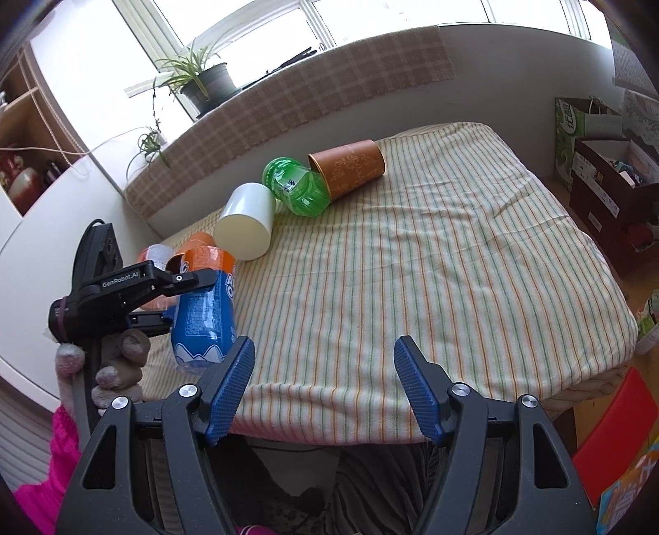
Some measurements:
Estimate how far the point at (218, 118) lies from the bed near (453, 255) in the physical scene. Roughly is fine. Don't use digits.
five hundred thirty-two millimetres
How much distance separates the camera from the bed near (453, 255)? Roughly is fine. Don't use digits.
one hundred ninety-three millimetres
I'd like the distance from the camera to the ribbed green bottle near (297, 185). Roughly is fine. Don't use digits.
two hundred eighty-two millimetres
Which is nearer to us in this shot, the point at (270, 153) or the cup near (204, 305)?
the cup near (204, 305)
